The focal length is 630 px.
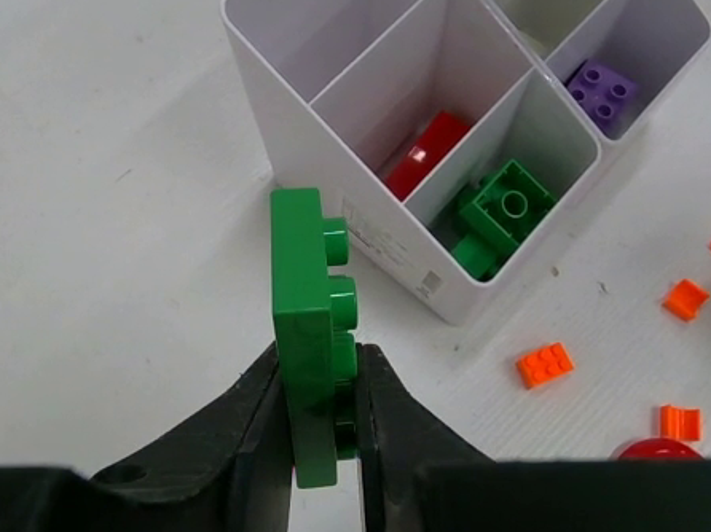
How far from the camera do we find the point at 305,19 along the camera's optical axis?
0.29 m

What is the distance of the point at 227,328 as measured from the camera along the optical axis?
333 millimetres

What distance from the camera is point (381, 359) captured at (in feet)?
0.42

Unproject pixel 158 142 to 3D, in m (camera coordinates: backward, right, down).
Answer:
(-0.376, -0.118, -0.074)

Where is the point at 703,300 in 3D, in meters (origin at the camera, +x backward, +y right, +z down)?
(-0.330, 0.185, 0.018)

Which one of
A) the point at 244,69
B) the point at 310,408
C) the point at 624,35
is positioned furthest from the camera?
the point at 624,35

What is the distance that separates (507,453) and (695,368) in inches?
4.33

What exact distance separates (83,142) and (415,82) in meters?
0.20

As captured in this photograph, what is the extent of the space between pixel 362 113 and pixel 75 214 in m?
0.18

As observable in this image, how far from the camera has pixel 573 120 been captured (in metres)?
0.29

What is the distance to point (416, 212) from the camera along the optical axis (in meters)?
0.28

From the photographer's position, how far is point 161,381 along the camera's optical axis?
12.72 inches

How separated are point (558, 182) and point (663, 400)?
0.409ft

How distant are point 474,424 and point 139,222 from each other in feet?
0.71

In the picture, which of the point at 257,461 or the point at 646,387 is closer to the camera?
the point at 257,461

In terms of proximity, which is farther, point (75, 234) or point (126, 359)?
point (75, 234)

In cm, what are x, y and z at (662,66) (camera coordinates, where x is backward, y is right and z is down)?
(-34.3, 16.7, -10.9)

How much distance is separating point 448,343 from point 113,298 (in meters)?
0.18

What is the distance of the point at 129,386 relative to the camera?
32.2cm

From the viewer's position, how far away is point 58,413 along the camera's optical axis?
0.32m

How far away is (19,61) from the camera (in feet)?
1.31

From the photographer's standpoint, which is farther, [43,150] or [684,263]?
[43,150]

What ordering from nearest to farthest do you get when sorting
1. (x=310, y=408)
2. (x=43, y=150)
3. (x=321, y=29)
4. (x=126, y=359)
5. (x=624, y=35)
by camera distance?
1. (x=310, y=408)
2. (x=321, y=29)
3. (x=126, y=359)
4. (x=624, y=35)
5. (x=43, y=150)
